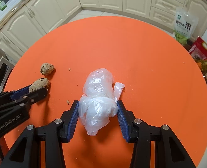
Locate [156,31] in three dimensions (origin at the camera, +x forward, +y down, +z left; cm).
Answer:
(17.6, -12.0, -12.6)

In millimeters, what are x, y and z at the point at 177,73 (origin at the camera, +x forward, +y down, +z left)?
(140, -17, -137)

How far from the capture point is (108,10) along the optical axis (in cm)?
125.5

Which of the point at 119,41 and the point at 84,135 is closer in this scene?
the point at 84,135

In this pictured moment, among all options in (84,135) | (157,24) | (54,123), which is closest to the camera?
(54,123)

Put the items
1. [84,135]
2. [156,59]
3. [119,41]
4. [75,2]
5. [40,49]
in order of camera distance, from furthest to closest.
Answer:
[75,2] > [40,49] > [119,41] > [156,59] > [84,135]

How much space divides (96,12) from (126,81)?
175.9 centimetres

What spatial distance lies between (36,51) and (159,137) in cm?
30.4

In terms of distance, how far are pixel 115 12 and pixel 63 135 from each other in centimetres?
167.9

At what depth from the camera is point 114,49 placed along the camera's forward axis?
0.562 ft

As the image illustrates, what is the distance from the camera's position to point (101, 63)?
16.4cm

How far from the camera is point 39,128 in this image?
0.202 feet

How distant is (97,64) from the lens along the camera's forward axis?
6.49 inches

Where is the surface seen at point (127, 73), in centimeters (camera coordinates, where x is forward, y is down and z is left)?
(15.2, -1.6, -3.9)

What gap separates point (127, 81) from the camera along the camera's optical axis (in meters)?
0.148

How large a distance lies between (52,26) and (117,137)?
164.7 centimetres

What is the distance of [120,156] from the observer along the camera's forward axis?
0.366 ft

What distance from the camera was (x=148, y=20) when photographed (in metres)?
1.056

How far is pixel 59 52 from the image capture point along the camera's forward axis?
18.9cm

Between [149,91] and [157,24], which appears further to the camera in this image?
[157,24]

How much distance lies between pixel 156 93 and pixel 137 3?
1.366 m

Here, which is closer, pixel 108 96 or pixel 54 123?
pixel 54 123

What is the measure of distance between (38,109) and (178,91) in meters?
0.257
